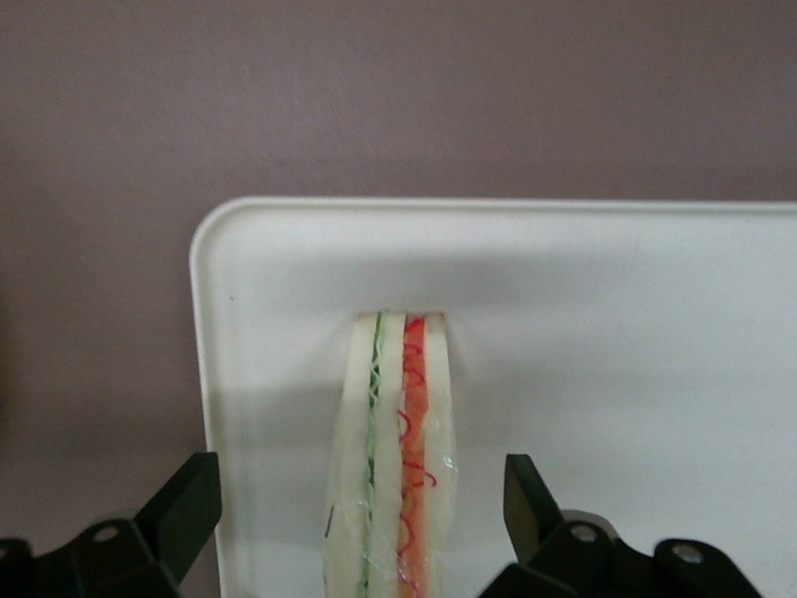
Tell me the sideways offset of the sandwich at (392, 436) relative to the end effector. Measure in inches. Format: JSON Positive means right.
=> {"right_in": 0.3}
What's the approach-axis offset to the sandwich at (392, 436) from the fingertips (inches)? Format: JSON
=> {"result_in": 1.8}
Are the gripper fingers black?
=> Yes, they are black.
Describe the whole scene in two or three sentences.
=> A wrapped sandwich with white bread and green and orange-red fillings lies on a white tray with rounded corners. The tray rests on a plain brownish surface. Two black gripper fingers reach in from the bottom of the view.
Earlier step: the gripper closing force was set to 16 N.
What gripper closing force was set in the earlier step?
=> 16 N
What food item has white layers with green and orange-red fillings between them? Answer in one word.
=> Sandwich
